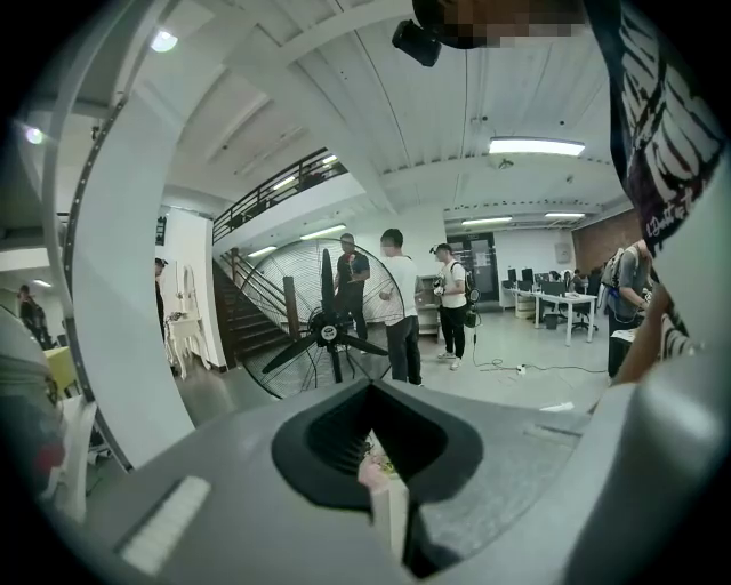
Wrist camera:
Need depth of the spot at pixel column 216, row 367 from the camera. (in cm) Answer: The spot at pixel column 216, row 367 sits 178.2 cm from the camera.
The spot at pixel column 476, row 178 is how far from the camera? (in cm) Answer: In this image, the depth of the spot at pixel column 476, row 178 is roughly 230.0 cm.
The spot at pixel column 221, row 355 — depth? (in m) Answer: The depth of the spot at pixel column 221, row 355 is 1.788 m.
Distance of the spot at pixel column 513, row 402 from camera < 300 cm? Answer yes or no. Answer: Yes.
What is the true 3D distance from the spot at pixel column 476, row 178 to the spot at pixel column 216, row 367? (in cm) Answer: The distance of the spot at pixel column 476, row 178 from the spot at pixel column 216, row 367 is about 488.2 cm.
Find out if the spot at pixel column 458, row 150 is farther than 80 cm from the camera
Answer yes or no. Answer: Yes.
